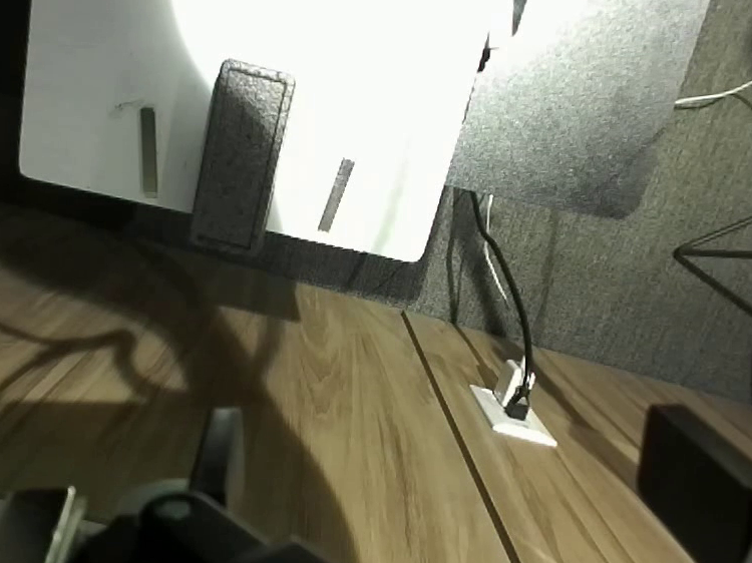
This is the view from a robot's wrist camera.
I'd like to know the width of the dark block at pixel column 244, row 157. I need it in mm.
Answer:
49 millimetres.
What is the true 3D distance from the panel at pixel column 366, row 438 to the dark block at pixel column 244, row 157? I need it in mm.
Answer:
359 millimetres.
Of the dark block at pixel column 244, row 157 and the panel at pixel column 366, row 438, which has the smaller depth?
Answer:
The dark block.
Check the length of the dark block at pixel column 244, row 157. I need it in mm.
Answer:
122 millimetres.
